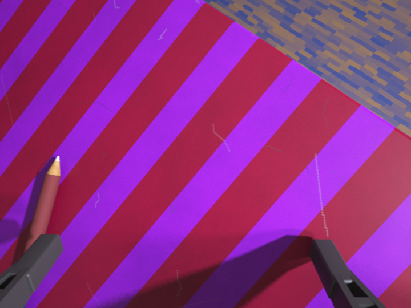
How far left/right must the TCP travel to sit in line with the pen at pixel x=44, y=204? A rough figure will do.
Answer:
83mm to the left
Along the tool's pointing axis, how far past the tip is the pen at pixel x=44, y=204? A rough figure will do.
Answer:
roughly 34mm
